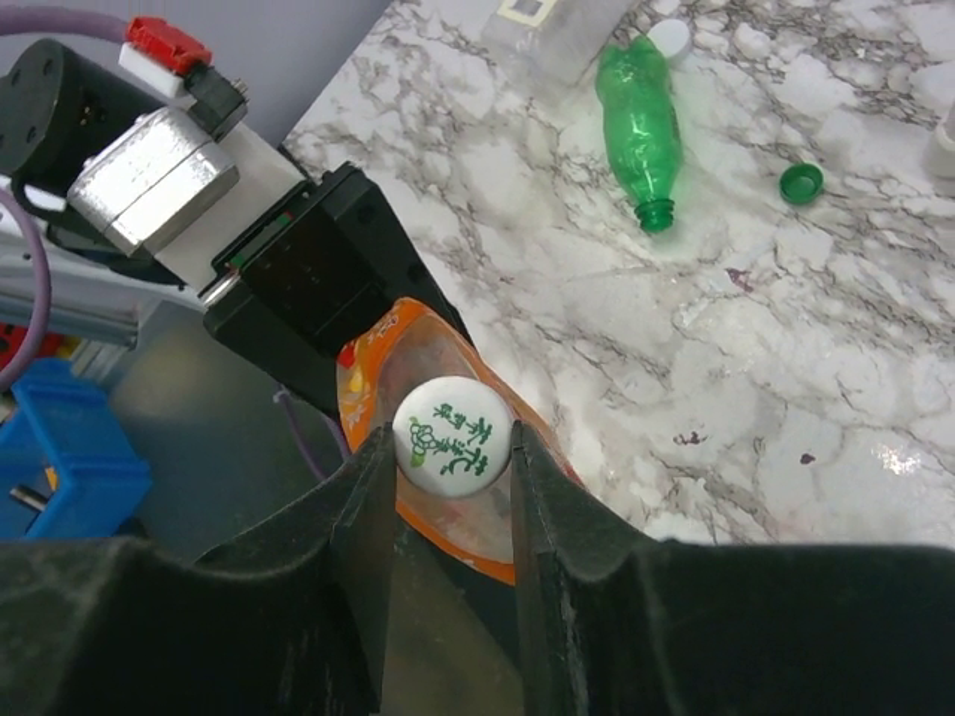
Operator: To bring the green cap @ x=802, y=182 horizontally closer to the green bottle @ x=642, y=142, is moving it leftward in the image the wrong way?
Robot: no
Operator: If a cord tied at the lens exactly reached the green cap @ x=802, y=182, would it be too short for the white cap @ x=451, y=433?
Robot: no
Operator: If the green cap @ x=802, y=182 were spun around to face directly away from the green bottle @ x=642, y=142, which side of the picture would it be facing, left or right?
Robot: right
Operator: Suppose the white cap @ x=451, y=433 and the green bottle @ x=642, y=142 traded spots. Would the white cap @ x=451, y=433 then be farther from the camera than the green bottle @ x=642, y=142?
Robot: yes
